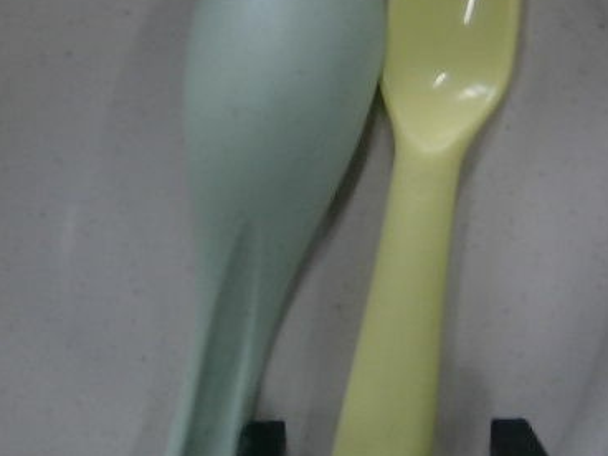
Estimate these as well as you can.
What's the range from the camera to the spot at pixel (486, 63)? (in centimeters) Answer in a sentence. The spot at pixel (486, 63) lies at roughly 14.5 centimeters from the camera.
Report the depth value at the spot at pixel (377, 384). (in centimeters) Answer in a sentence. The estimated depth of the spot at pixel (377, 384) from the camera is 14.7 centimeters.
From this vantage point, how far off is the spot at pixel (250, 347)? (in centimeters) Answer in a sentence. Along the camera's viewing axis, the spot at pixel (250, 347) is 15.3 centimeters out.
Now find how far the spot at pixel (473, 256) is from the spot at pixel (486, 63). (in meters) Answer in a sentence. The actual distance between the spot at pixel (486, 63) and the spot at pixel (473, 256) is close to 0.039 meters.
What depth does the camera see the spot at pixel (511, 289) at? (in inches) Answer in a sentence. From where the picture was taken, the spot at pixel (511, 289) is about 6.1 inches away.
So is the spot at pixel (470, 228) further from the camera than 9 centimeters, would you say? Yes.
